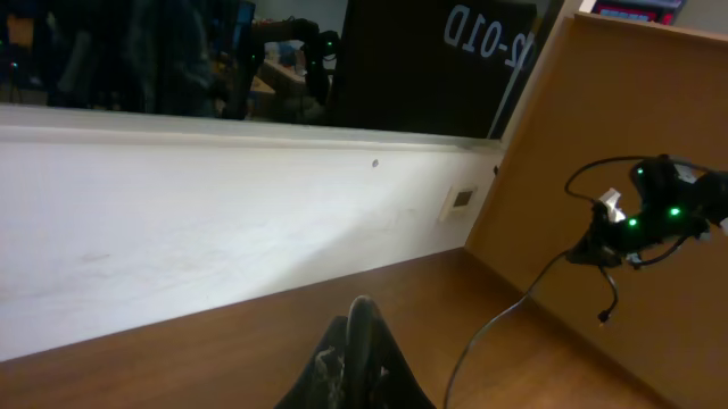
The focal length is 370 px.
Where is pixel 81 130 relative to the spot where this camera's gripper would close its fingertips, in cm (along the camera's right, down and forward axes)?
(-36.7, -13.1, 37.9)

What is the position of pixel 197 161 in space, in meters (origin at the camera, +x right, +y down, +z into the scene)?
(-0.267, -0.069, 0.588)

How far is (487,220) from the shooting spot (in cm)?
128.6

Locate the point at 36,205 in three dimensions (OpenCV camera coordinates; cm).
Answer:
(-43.3, 0.0, 48.3)

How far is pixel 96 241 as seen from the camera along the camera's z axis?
0.553m

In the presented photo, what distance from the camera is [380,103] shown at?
0.852m

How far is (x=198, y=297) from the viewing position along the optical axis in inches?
28.60

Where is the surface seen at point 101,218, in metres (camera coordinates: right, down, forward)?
(-0.389, 0.020, 0.541)

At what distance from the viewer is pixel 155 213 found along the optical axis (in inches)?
23.10

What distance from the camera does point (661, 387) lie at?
0.928 m

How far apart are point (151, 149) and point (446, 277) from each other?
2.867 ft

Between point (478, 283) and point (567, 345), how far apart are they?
0.945 feet

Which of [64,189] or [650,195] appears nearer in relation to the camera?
[64,189]

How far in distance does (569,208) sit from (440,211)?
0.369 meters

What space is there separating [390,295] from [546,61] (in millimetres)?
825

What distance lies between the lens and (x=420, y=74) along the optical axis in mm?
878

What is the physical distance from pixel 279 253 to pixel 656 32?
103.3 centimetres

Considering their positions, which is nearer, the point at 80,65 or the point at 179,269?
the point at 80,65

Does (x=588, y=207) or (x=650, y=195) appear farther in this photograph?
(x=588, y=207)

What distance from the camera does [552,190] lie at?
110.8cm

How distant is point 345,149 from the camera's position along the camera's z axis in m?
0.767

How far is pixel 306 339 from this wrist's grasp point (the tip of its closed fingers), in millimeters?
726

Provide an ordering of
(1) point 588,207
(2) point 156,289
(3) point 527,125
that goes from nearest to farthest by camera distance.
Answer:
(2) point 156,289 → (1) point 588,207 → (3) point 527,125

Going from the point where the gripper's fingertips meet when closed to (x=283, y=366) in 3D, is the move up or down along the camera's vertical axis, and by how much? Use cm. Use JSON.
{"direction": "down", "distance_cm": 27.1}

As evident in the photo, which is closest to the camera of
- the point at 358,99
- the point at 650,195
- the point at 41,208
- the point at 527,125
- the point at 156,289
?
the point at 41,208

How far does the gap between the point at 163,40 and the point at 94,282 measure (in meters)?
0.394

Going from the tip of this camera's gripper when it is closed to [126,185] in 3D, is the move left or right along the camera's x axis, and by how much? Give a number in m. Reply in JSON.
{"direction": "left", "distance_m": 0.350}
